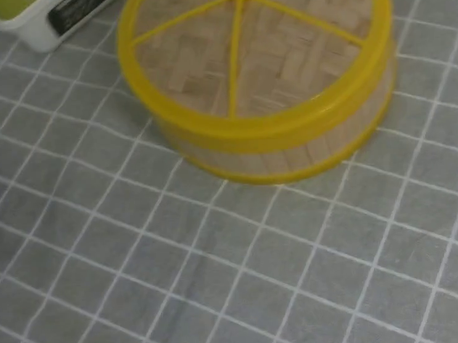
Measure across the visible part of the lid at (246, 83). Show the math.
Physical span ≈ 21.8 cm
Opposite edges: (128, 83), (394, 83)
Apparent span = 394 - 128 = 266 px
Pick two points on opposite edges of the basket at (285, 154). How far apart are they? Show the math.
Physical span ≈ 21.8 cm
Opposite edges: (128, 83), (394, 83)
Apparent span = 394 - 128 = 266 px
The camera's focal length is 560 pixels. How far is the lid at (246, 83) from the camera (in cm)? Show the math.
Depth = focal length × physical span / apparent span = 560 × 21.8 / 266 = 45.9 cm
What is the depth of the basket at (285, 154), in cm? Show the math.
Depth = focal length × physical span / apparent span = 560 × 21.8 / 266 = 45.9 cm
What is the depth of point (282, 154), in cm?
43.6
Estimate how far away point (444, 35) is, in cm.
52.3
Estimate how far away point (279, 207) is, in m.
0.475
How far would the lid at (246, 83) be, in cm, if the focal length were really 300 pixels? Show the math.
Depth = focal length × physical span / apparent span = 300 × 21.8 / 266 = 24.6 cm
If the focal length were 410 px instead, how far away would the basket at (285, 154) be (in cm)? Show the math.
Depth = focal length × physical span / apparent span = 410 × 21.8 / 266 = 33.6 cm
